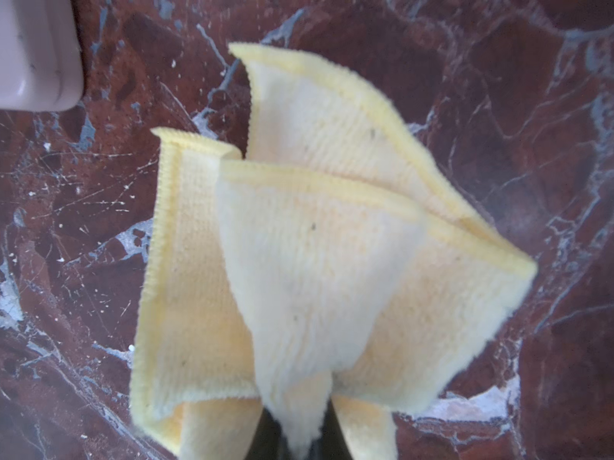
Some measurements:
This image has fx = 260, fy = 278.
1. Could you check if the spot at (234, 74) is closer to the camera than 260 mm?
yep
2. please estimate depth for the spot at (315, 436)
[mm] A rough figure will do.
62 mm
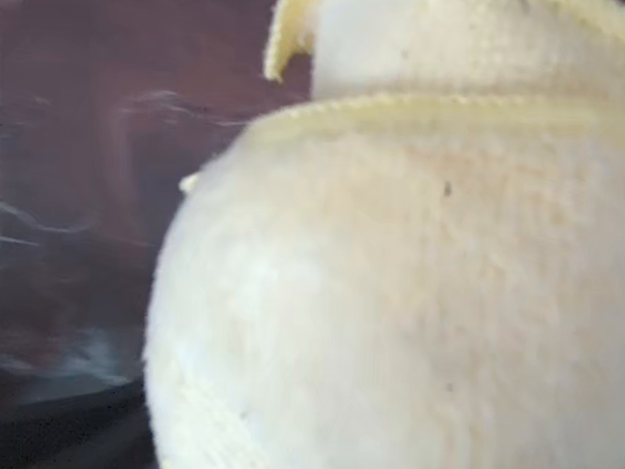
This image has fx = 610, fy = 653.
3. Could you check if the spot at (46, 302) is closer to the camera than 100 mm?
nope
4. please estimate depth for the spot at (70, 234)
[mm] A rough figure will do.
252 mm
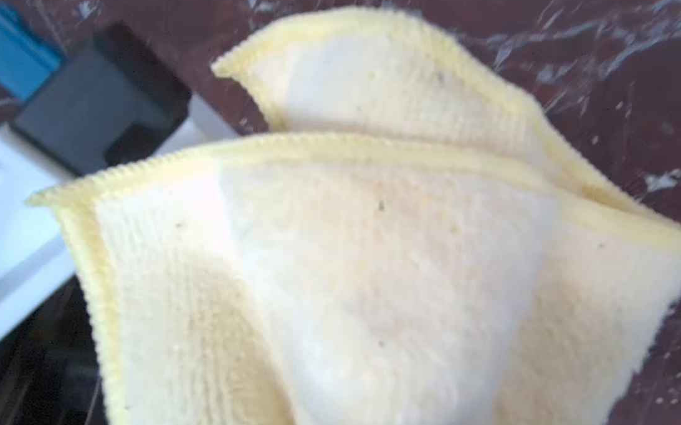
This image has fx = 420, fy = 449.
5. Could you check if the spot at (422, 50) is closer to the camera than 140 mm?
yep
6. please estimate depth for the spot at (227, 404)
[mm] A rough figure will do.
80 mm
